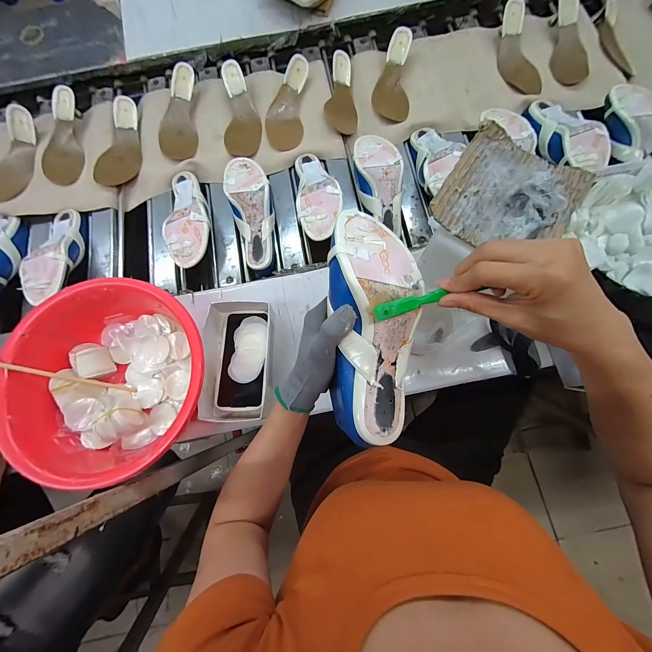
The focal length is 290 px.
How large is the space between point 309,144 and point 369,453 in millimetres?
659

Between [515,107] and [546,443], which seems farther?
[546,443]

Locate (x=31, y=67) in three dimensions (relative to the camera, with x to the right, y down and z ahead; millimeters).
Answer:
(-722, -636, 704)

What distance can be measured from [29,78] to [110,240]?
1.663 feet

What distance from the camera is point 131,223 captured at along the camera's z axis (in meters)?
0.633

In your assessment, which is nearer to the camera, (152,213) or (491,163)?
(491,163)

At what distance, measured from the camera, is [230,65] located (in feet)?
2.177

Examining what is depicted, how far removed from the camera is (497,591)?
0.200 meters

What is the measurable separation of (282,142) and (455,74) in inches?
17.74

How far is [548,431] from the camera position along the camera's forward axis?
110.9 centimetres

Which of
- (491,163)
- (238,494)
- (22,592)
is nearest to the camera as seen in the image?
(238,494)

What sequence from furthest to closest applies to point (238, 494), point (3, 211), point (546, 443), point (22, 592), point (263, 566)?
point (546, 443)
point (3, 211)
point (22, 592)
point (238, 494)
point (263, 566)

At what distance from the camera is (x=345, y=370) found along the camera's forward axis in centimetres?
28.1

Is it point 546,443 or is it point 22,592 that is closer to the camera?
point 22,592

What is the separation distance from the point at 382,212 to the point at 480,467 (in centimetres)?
53.2

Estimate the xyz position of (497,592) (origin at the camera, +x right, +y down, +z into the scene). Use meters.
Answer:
(0.119, 0.185, 0.199)

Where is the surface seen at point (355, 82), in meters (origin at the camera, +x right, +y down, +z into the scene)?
(0.073, -0.597, 0.703)

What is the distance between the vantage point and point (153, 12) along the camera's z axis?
72.2cm

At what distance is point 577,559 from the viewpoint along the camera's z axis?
1.047m

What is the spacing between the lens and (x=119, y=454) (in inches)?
17.47

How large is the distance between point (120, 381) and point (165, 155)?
52.1 centimetres

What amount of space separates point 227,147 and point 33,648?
0.957m

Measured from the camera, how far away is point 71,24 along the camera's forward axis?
2.405ft
